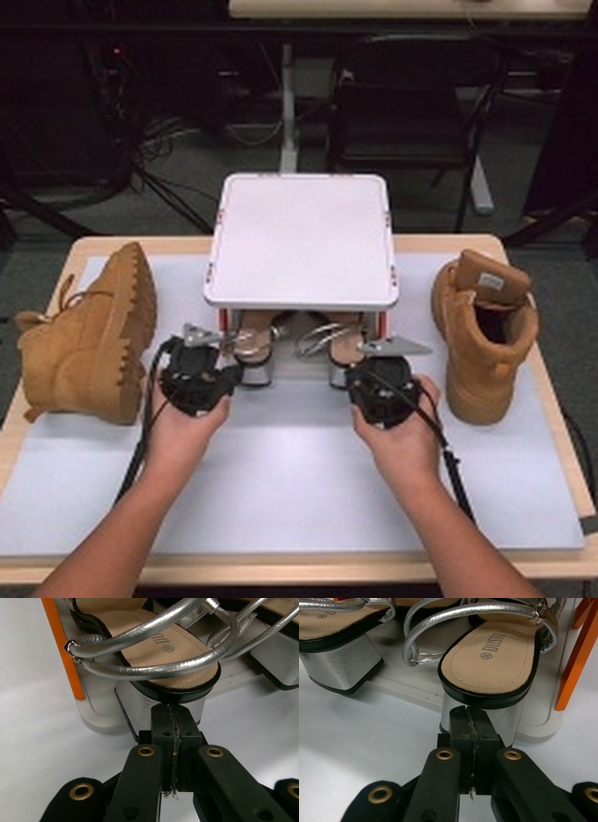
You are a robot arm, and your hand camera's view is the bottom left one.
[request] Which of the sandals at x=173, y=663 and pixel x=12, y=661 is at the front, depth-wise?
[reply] the sandals at x=173, y=663
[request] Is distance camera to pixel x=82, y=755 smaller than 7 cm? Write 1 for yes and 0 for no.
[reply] 0
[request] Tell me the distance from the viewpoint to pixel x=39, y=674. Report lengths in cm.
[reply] about 17.8 cm
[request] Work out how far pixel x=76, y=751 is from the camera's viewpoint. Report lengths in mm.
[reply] about 151 mm
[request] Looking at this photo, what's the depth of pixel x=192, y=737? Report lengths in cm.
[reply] about 7.5 cm
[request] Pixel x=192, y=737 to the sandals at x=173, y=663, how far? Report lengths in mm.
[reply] about 30 mm
